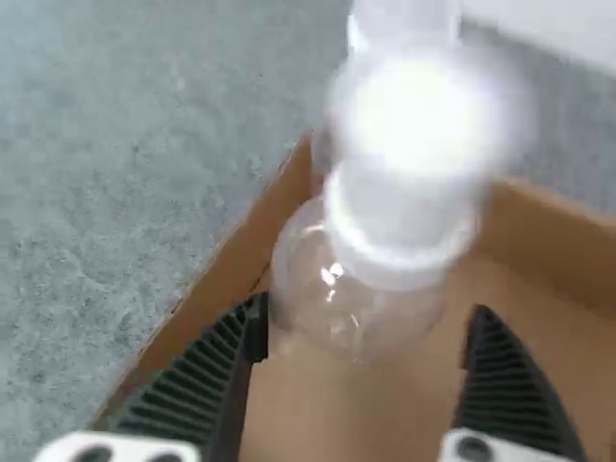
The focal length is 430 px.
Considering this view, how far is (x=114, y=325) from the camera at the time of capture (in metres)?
0.20

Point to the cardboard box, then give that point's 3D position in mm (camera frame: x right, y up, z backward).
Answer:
(208, 308), at (-40, -28, -159)

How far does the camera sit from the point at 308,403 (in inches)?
7.00

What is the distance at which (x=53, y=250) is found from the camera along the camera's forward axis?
8.42 inches

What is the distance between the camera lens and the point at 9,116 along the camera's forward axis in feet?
0.85

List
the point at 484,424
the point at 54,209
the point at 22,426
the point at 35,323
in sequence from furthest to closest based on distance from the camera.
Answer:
the point at 54,209 → the point at 35,323 → the point at 22,426 → the point at 484,424

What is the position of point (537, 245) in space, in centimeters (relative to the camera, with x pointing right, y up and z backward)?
(9.7, -0.6, -19.2)

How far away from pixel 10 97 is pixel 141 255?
0.498 ft

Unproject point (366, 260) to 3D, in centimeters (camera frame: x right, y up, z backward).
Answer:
(1.0, -0.6, -8.7)

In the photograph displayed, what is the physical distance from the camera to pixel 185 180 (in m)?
0.24

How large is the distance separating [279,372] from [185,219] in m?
0.09

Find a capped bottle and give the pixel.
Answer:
(385, 241)

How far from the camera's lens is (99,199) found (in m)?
0.23

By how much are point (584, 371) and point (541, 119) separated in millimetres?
151

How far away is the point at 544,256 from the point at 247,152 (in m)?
0.16

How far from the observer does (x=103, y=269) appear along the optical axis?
0.21 meters

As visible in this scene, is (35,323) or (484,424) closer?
(484,424)

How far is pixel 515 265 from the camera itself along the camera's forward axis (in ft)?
0.67

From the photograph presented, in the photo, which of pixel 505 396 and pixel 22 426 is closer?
pixel 505 396
